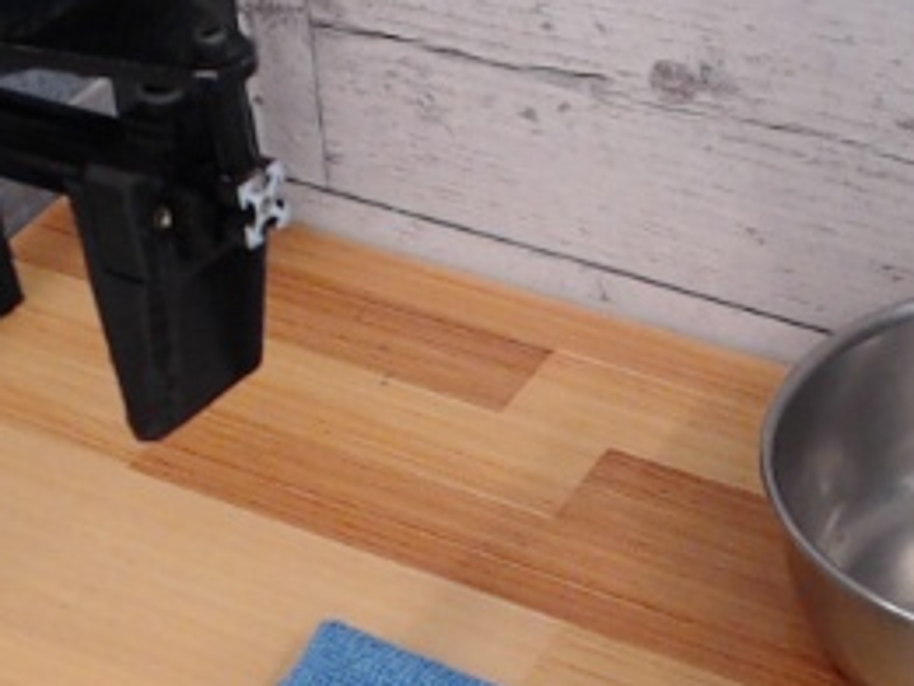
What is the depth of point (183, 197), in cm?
31.5
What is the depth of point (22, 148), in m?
0.33
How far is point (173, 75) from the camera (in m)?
0.30
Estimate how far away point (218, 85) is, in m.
0.30
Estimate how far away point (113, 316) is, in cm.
32.8
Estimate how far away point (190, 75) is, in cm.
29.8
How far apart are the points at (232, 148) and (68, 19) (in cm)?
3.3
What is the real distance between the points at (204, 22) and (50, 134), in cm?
3.3
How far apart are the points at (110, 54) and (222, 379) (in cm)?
6.2
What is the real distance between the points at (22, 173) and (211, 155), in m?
0.04
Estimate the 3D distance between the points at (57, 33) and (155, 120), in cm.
1.9
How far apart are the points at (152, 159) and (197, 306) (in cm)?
3.4
